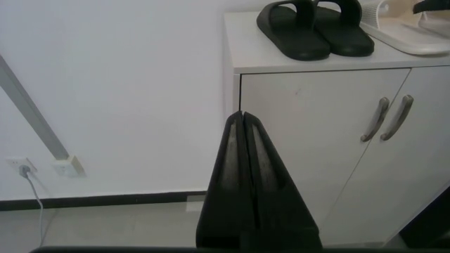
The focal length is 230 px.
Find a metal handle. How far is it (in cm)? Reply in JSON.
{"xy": [406, 101], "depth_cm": 37.3}
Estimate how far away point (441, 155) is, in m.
0.491
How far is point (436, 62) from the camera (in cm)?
33.9
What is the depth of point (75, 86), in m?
0.646
